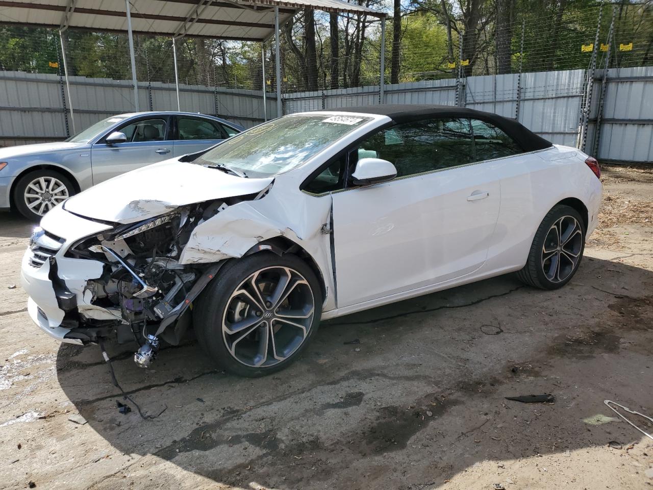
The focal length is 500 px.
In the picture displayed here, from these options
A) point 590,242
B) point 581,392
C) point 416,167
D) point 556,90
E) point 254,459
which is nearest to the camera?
point 254,459

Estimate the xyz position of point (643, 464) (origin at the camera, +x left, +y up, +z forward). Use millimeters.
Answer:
(-1475, -1023, 2348)

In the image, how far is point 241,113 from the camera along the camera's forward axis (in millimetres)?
17766

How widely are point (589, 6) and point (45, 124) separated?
762 inches

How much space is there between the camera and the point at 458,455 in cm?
242

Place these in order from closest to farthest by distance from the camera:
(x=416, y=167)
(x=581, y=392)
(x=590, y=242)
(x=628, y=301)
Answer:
1. (x=581, y=392)
2. (x=416, y=167)
3. (x=628, y=301)
4. (x=590, y=242)

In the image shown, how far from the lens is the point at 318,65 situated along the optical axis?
24.2 metres

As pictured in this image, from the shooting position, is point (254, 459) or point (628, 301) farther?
point (628, 301)

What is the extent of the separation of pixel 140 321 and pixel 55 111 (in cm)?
1437

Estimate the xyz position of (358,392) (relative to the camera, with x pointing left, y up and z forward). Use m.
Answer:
(-0.19, -0.87, 2.95)

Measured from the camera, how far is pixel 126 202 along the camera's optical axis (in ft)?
9.36

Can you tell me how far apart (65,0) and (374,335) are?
472 inches

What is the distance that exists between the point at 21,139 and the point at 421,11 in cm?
1944

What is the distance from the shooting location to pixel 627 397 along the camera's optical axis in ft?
9.51

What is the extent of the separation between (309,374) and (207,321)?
0.76m

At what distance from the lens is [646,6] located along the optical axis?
17.3 meters

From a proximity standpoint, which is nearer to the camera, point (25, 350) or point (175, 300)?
point (175, 300)

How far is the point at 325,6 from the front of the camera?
11.3 m

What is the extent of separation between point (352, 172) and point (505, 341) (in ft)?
5.41

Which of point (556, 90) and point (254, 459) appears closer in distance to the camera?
point (254, 459)

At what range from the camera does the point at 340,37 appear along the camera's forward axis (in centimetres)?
2523

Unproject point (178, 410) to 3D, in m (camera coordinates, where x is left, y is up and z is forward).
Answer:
(0.82, -0.91, 2.79)

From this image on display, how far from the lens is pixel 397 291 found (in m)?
3.50
